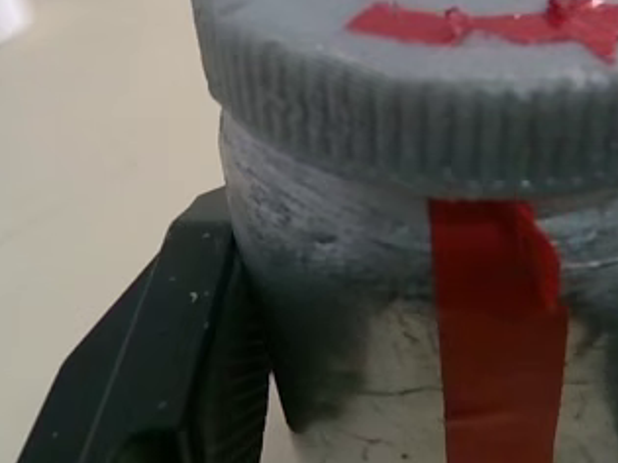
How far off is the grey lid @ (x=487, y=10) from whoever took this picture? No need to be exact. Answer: 6 centimeters
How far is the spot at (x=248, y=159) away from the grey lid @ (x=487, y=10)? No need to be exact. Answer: 2 centimeters
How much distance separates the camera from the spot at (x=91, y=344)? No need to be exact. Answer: 7 centimeters
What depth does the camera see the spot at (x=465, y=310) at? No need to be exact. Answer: 6 centimeters
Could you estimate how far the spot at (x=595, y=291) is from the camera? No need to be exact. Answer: 6 centimeters
